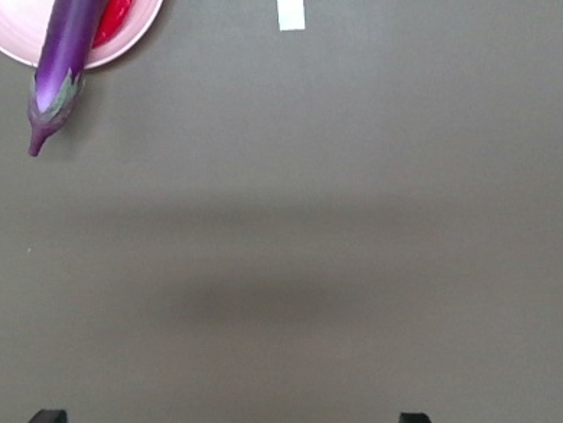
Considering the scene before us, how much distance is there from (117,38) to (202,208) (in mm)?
179

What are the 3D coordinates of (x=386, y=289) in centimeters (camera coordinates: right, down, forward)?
(10.7, 8.0, 57.7)

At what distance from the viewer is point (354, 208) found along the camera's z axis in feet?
1.835

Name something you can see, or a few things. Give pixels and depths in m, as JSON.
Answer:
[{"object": "small white tag", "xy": [292, 13], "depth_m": 0.521}]

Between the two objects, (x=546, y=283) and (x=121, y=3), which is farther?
(x=546, y=283)

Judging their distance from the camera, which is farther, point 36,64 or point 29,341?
point 29,341

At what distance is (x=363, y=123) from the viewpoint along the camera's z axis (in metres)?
0.542

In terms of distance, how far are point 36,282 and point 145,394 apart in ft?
0.541

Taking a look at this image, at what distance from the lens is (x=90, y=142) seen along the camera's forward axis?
21.30 inches

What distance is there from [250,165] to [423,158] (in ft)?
0.557

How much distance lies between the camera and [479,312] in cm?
58.4

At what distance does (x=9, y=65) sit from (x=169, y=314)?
28.9 centimetres

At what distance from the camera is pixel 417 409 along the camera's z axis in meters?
0.606

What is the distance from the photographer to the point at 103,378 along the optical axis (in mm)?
592

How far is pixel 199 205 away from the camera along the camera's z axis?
556 millimetres

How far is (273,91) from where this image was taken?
0.535 m

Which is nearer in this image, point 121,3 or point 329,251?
point 121,3

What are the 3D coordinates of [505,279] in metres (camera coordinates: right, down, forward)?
(0.230, 0.070, 0.577)
